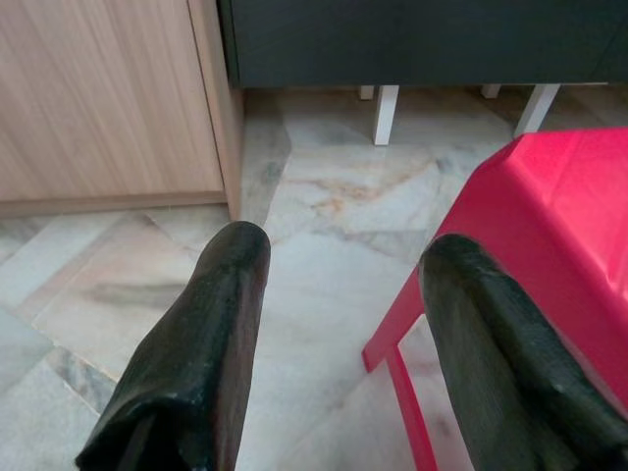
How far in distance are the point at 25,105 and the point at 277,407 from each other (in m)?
0.609

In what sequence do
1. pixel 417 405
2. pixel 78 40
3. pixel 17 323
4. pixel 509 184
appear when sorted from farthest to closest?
pixel 17 323 → pixel 78 40 → pixel 417 405 → pixel 509 184

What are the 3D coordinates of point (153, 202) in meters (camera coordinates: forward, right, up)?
(0.807, -0.326, 0.067)

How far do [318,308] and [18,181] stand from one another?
59.5cm

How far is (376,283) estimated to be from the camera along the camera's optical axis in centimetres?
76.0

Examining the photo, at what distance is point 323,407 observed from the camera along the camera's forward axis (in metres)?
0.602

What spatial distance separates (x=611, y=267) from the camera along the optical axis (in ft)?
0.728

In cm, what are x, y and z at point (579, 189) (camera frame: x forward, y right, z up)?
(26.9, 18.2, 3.1)

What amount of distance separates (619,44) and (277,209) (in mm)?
802

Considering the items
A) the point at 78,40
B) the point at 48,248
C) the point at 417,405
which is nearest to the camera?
the point at 417,405

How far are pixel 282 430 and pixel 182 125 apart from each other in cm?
51.1

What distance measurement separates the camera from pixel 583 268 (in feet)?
0.738

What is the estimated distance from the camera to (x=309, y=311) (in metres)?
0.715

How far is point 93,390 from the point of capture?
0.612m

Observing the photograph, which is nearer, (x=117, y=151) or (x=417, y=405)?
(x=417, y=405)

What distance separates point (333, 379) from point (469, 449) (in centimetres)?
58.2

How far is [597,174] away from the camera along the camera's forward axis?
0.281m

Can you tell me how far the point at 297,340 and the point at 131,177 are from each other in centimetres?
43.0

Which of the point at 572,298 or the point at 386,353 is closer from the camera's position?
the point at 572,298

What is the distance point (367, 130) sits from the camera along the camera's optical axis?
1114 mm

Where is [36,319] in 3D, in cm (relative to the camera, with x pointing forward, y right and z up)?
(68.9, -48.3, -14.6)

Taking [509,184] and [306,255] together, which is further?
[306,255]

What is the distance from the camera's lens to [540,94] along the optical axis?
3.210 ft
